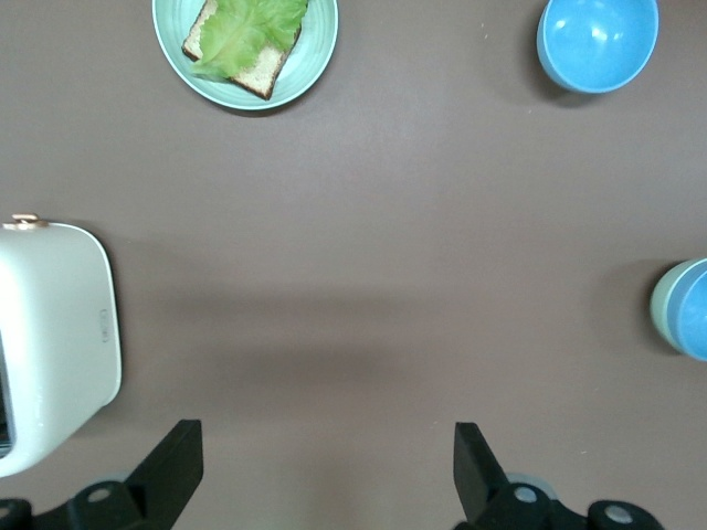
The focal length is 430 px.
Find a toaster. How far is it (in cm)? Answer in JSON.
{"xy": [60, 341], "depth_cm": 40.9}
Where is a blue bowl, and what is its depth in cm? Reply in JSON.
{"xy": [594, 43], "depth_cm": 51.2}
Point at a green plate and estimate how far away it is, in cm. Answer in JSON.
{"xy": [313, 61], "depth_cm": 48.9}
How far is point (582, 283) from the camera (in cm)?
57.7
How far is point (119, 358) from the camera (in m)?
0.528
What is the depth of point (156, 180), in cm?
50.8
